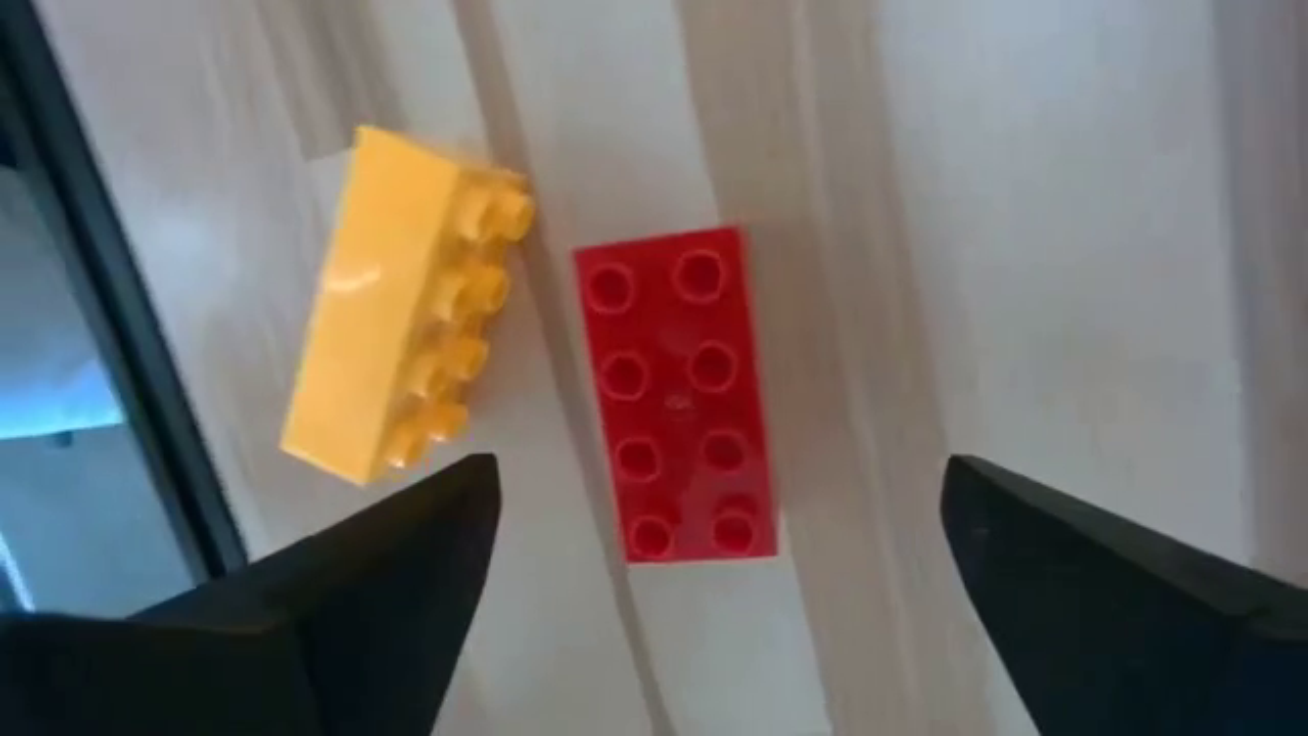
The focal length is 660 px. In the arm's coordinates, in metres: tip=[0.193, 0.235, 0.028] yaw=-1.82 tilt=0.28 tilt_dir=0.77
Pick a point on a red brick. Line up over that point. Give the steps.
Red brick: at (675, 395)
Going straight down, the gripper lands at: (736, 463)
Gap right in the picture ≈ -0.011 m
Gap up in the picture ≈ 0.012 m
Picture right, in the arm's axes = (cos(yaw), sin(yaw)) = (cos(-1.82), sin(-1.82)) = (-0.247, -0.969)
Picture up, in the arm's axes = (-sin(yaw), cos(yaw)) = (0.969, -0.247)
Move = gap right * picture right + gap up * picture up = -0.011 * (-0.247, -0.969) + 0.012 * (0.969, -0.247) = (0.014, 0.008) m
New position = tip + move = (0.193, 0.235) + (0.014, 0.008) = (0.207, 0.243) m
Length of the move = sqrt(0.014^2 + 0.008^2) = 0.016 m
Lined up to begin with (within 0.02 m)? 0.016 < 0.02, so yes
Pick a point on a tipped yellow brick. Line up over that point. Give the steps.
Tipped yellow brick: at (389, 307)
Going straight down, the gripper lands at: (736, 463)
Gap right in the picture ≈ -0.058 m
Gap up in the picture ≈ 0.028 m
Picture right, in the arm's axes = (cos(yaw), sin(yaw)) = (cos(-1.82), sin(-1.82)) = (-0.247, -0.969)
Picture up, in the arm's axes = (-sin(yaw), cos(yaw)) = (0.969, -0.247)
Move = gap right * picture right + gap up * picture up = -0.058 * (-0.247, -0.969) + 0.028 * (0.969, -0.247) = (0.041, 0.049) m
New position = tip + move = (0.193, 0.235) + (0.041, 0.049) = (0.234, 0.284) m
Length of the move = sqrt(0.041^2 + 0.049^2) = 0.064 m
Lined up to begin with (within 0.02 m)? 0.064 >= 0.02, so no
